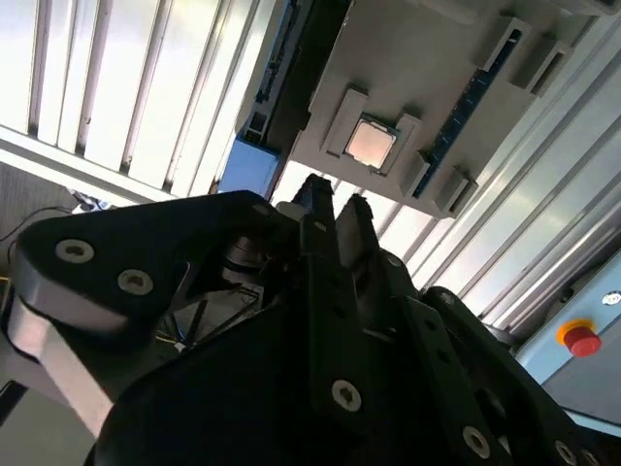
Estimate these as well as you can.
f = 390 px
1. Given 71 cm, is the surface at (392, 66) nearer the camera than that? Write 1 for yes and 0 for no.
1
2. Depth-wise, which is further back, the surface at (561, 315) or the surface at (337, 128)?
The surface at (561, 315), I'd say.
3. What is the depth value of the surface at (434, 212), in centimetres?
Looks like 35.2 cm.
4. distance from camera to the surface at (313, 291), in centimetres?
About 8.5 cm from the camera.
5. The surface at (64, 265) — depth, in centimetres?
It's 6.7 cm away.
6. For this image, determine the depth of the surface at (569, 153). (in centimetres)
I'd say 32.8 cm.
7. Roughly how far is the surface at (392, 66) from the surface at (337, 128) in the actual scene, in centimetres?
Best guess: 6.1 cm.
